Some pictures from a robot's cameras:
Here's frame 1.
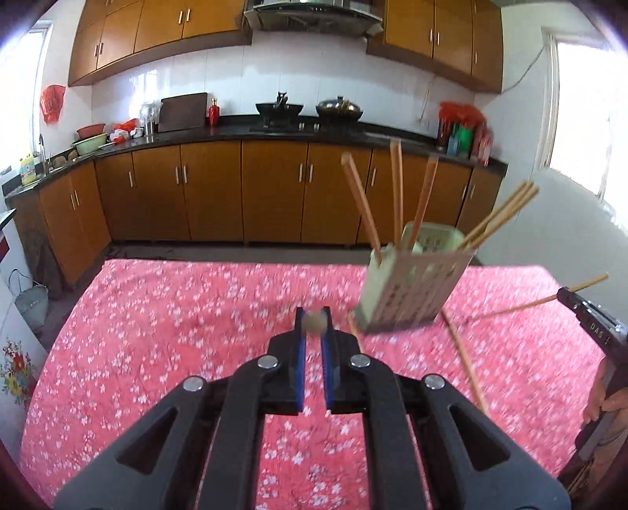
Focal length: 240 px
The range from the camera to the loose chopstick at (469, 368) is 10.3 inches.
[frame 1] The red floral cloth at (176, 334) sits 10.8 inches from the camera.
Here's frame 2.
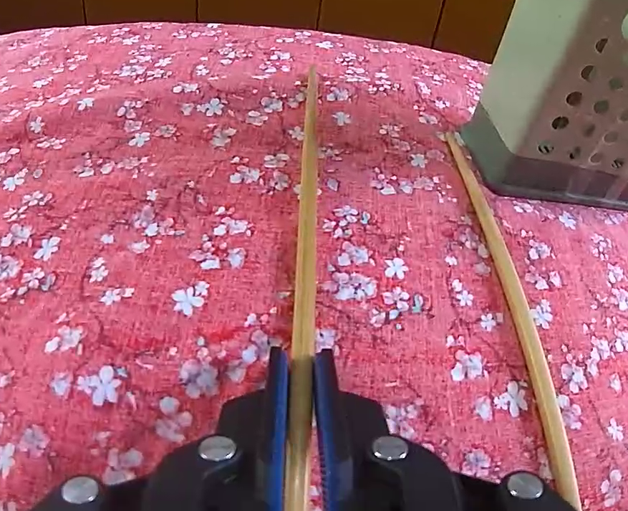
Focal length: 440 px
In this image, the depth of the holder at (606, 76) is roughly 5.7 inches.
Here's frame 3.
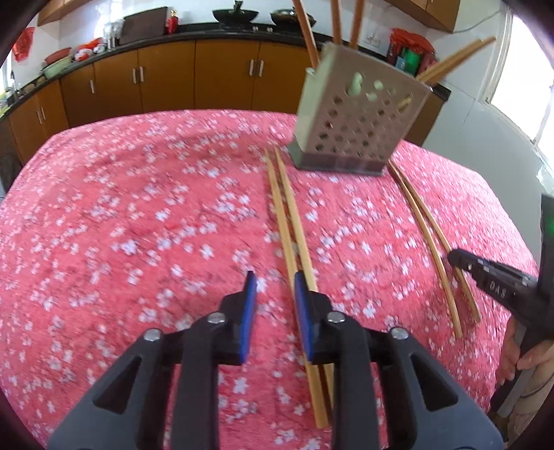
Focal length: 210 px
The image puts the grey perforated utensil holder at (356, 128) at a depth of 7.7 inches.
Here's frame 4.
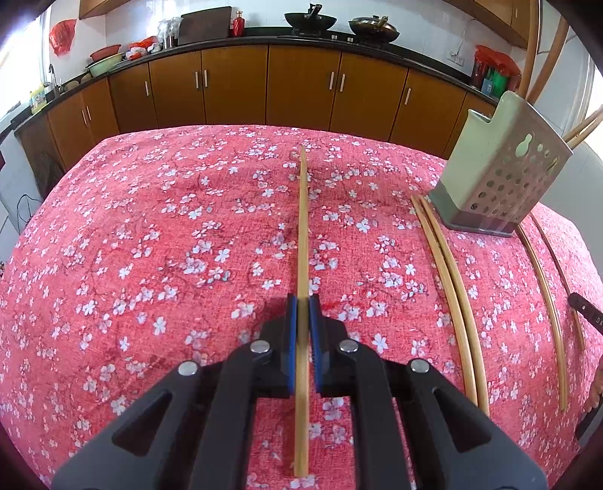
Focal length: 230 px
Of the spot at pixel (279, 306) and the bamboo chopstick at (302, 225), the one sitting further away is the bamboo chopstick at (302, 225).
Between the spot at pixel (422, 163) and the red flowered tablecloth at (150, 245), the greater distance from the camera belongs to the spot at pixel (422, 163).
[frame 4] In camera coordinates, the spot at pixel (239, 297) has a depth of 5.0 inches.
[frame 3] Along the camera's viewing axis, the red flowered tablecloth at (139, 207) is 6.3 inches out.
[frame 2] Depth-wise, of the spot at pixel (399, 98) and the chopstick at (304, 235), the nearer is the chopstick at (304, 235).
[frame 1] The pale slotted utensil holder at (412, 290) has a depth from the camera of 10.9 inches.
